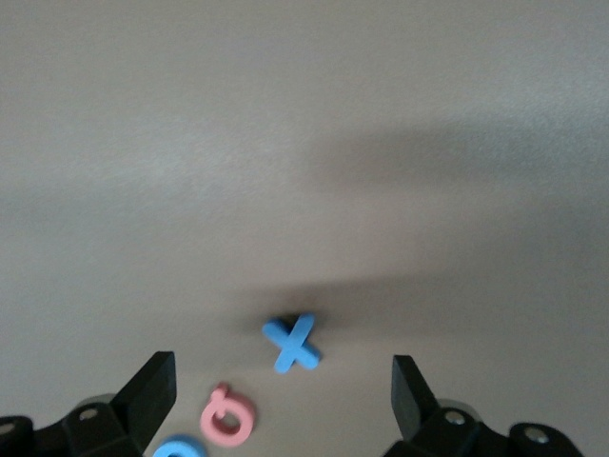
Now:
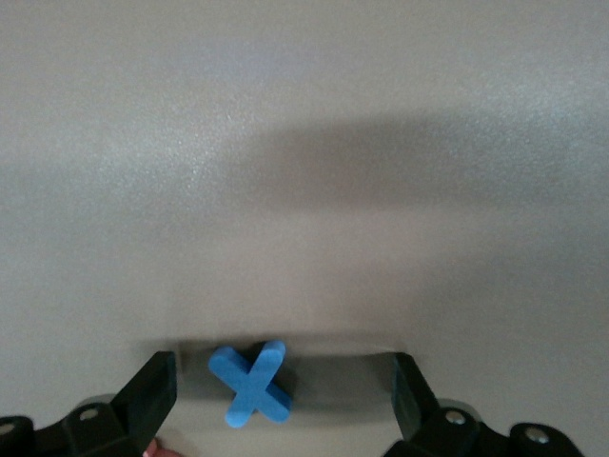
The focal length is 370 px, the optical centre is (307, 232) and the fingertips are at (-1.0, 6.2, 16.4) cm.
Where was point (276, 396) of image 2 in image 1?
[308, 350]
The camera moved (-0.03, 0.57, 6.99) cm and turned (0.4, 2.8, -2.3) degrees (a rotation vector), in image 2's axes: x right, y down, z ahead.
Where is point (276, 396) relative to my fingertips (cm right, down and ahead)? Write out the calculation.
Same point in image 1: (308, 350)
Lens distortion: small
Corrected for the turn = (308, 350) rotated by (-0.4, -2.8, 2.3) degrees = (285, 353)
Disparity in y = 353 - 396 = -43 px
Pixels from centre = 353 - 232 = 121 px
Depth = (focal length * move down - pixels from centre * move ahead) / disparity = (370 * 0.57 - 121 * 6.99) / (-43) = (210.9 - 845.79) / (-43) = -634.89 / (-43) = 14.8 cm
Right of the camera = (x - centre x) * depth / focal length = (276 - 307) * 14.8 / 370 = -1.2 cm
Down from the camera = (y - centre y) * depth / focal length = (396 - 232) * 14.8 / 370 = 6.6 cm
From the fingertips = (right, down, depth) - fingertips = (-1.2, 6.6, 14.8) - (-1.0, 6.2, 16.4) = (-0.2, 0.4, -1.6) cm
Is that point where the fingertips would close? yes
